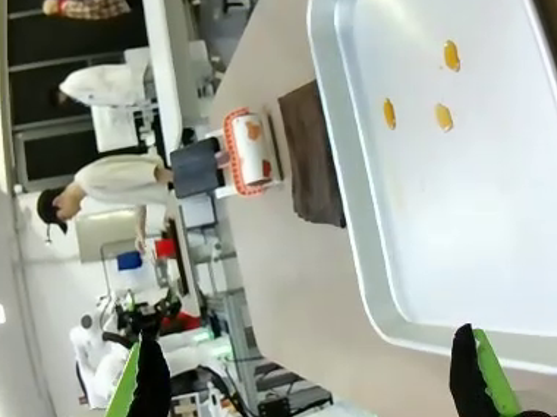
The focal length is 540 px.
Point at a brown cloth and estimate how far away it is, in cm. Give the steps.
Location: (318, 202)
Endpoints: (295, 91), (322, 223)
Span in pixels = √((322 − 295)² + (223 − 91)²) = 135 px
Actual span ≈ 17.1 cm
Distance = focal length × actual span / span in pixels = 540 × 17.1 / 135 = 68.4 cm
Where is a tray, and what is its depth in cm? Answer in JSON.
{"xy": [471, 214], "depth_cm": 37.7}
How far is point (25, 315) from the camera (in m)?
5.212
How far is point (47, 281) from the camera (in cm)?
560.2
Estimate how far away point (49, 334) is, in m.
5.356
